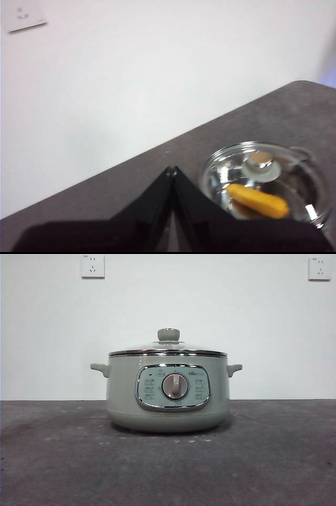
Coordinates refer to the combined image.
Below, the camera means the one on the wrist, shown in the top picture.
depth to the lid at <262, 178> - 17.4in
the surface at <44, 106> depth from viewpoint - 25.1in
the surface at <73, 152> depth beyond the surface at <219, 202> - 7.3in
measured depth of the surface at <235, 38> - 33.2in
the surface at <218, 88> z-depth - 35.9in
